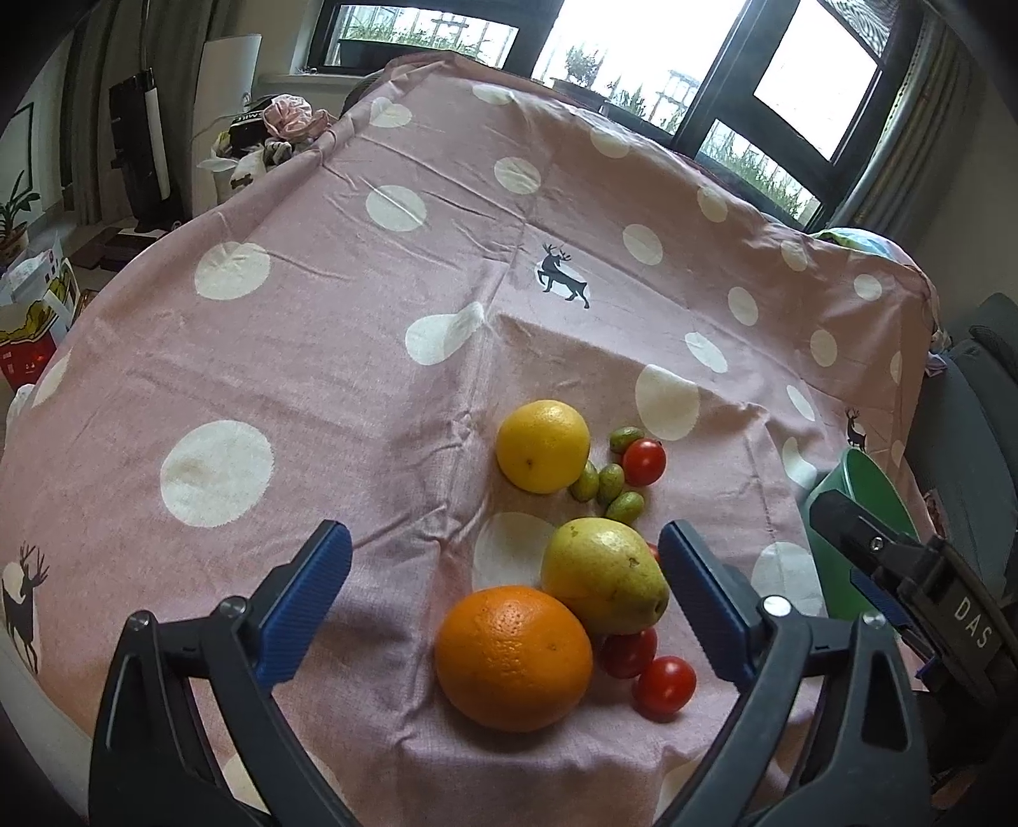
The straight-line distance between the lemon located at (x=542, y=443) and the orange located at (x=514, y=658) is 110 millimetres.
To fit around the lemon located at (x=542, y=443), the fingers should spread 52 millimetres.
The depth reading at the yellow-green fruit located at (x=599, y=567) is 153 millimetres.
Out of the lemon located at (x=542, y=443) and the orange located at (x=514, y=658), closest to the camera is the orange.
